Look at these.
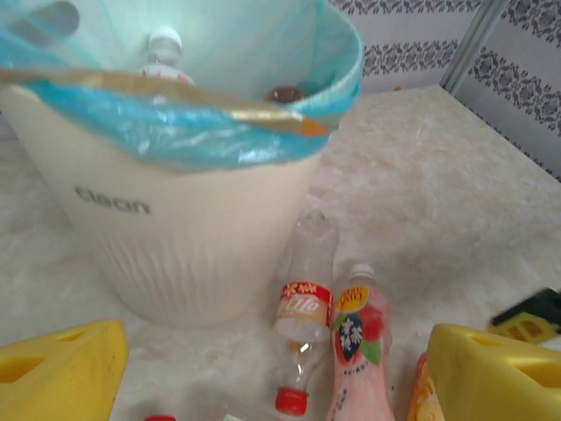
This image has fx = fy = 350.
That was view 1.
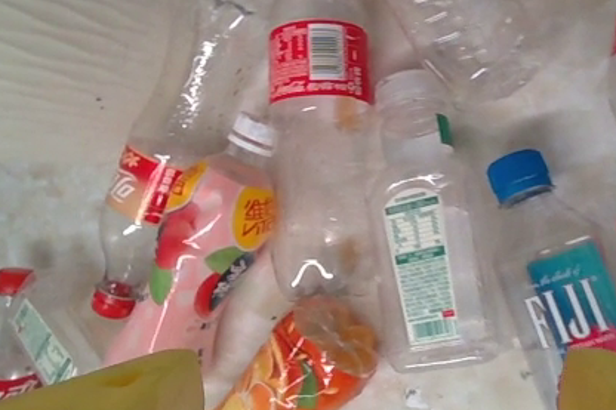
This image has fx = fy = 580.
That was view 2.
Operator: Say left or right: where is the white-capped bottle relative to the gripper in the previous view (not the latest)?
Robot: left
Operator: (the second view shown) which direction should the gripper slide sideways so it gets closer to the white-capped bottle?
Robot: right
